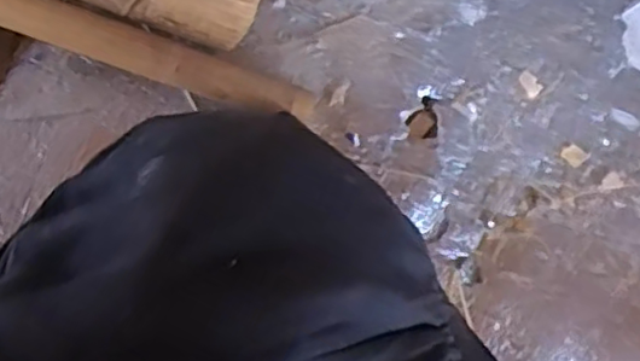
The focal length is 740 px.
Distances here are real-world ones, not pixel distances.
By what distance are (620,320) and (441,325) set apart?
0.674 ft

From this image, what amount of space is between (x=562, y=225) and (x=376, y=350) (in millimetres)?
256

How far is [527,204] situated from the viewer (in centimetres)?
65.6

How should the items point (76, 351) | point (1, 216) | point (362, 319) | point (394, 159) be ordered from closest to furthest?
point (76, 351), point (362, 319), point (1, 216), point (394, 159)

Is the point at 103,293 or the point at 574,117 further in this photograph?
the point at 574,117

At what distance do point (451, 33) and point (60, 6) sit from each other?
1.140 ft

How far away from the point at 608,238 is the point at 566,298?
2.50 inches

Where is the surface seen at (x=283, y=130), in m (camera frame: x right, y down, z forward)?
(-0.026, -0.034, 0.503)

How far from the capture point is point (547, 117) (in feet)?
2.239

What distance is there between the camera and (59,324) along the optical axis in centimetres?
41.8

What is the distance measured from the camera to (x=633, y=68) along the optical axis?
70.1 cm

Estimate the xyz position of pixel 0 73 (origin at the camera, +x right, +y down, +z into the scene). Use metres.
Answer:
(-0.285, -0.095, 0.622)

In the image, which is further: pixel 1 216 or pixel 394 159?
pixel 394 159

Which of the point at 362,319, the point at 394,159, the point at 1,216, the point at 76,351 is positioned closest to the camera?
the point at 76,351

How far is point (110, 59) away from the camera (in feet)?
1.970

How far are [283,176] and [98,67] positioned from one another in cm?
24.6

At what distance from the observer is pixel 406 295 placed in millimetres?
485

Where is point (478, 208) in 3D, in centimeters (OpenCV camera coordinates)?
(12.9, 2.2, 65.1)

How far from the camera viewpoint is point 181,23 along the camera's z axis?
59.2cm

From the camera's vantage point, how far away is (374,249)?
48.4 cm

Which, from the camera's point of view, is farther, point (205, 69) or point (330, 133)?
point (330, 133)

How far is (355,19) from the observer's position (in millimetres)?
684

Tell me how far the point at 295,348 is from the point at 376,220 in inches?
3.98
